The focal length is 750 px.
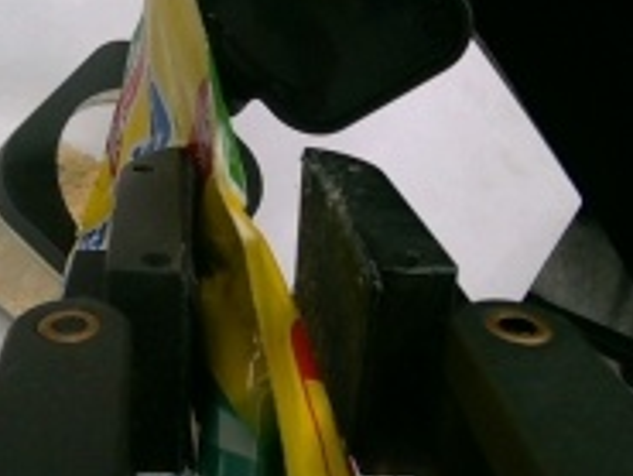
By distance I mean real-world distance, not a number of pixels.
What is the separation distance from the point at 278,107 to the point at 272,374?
6.68 inches

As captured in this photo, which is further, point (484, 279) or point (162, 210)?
point (484, 279)

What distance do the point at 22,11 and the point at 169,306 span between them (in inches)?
10.22

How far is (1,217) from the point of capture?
0.665 ft

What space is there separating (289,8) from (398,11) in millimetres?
33

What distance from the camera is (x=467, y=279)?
434mm

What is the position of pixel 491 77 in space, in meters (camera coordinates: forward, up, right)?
(0.494, 0.102, 0.107)

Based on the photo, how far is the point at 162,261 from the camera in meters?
0.08

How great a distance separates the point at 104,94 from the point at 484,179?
293 mm

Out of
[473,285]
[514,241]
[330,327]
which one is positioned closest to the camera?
[330,327]

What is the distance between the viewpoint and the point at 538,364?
0.07 meters

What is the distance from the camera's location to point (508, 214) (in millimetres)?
470

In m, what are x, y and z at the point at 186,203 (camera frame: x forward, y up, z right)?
(0.096, 0.004, -0.017)

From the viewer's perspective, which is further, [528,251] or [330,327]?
[528,251]

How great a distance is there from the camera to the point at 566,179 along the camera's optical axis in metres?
0.52

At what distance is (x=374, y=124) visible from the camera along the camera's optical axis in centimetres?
41.6

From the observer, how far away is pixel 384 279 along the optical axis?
0.08 m
